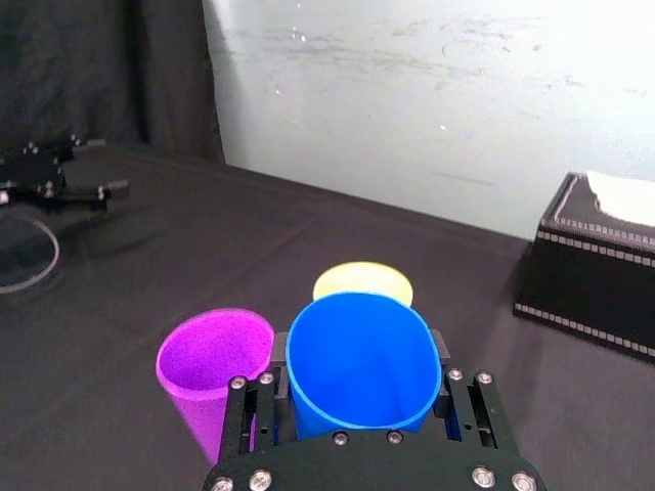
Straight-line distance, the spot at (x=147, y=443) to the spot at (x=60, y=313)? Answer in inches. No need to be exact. Roughly 7 inches
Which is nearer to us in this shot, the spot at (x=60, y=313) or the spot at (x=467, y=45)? The spot at (x=60, y=313)
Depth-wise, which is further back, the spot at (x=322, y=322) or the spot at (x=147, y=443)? The spot at (x=147, y=443)
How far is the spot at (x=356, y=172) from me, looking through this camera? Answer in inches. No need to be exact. Roughly 35 inches
